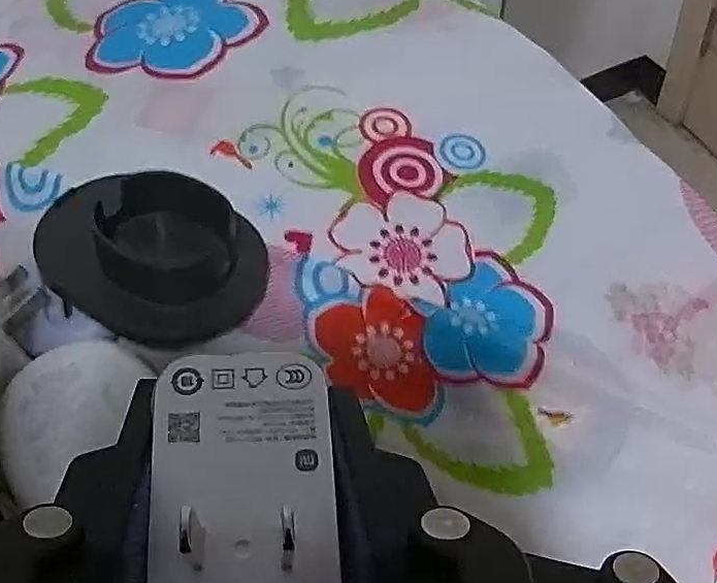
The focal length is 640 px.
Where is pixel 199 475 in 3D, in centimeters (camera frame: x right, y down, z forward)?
(-2.3, 2.8, 9.1)

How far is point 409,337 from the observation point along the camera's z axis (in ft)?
0.547

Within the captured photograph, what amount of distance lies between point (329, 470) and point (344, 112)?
0.150 meters

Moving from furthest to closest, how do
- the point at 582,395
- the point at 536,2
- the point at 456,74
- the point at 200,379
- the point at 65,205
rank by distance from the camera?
the point at 536,2 > the point at 456,74 > the point at 65,205 > the point at 582,395 > the point at 200,379

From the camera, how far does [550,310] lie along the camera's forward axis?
16.9 centimetres

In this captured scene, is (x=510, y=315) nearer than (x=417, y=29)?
Yes

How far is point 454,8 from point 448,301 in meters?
0.146

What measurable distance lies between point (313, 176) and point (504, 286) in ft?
0.230

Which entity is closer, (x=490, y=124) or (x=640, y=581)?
(x=640, y=581)

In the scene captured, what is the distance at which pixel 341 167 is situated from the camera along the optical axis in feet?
0.655

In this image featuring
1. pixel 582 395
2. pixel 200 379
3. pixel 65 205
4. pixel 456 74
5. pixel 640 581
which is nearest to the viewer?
pixel 640 581

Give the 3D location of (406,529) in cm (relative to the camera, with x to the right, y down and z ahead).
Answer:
(0.8, 3.3, 8.4)

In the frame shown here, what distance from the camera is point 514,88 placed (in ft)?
0.722

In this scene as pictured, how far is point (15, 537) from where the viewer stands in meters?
0.069

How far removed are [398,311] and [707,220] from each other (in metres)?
0.108

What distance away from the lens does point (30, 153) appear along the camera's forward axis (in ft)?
0.701

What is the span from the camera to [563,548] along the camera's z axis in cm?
13.4

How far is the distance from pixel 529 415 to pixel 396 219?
0.232ft

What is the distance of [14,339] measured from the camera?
0.533 feet

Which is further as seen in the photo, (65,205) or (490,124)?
(490,124)

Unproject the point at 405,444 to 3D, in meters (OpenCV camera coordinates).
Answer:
(0.012, 0.037, 0.150)

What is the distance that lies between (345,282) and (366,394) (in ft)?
0.114

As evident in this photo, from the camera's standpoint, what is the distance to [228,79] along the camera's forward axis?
23.0 centimetres
